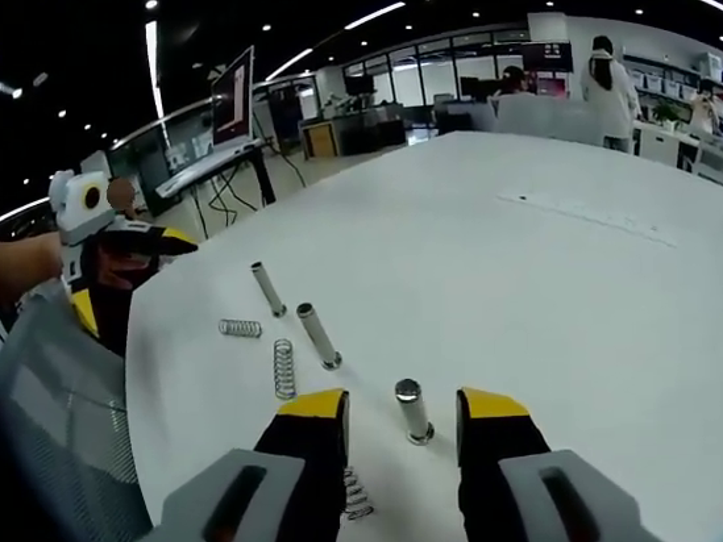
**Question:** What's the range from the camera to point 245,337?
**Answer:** ~25.5 cm

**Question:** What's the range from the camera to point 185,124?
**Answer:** ~401.6 cm

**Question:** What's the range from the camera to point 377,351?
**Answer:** ~20.5 cm

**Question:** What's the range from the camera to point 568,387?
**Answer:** ~13.0 cm

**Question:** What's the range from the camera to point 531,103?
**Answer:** ~79.3 cm

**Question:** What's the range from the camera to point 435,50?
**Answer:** ~396.5 cm

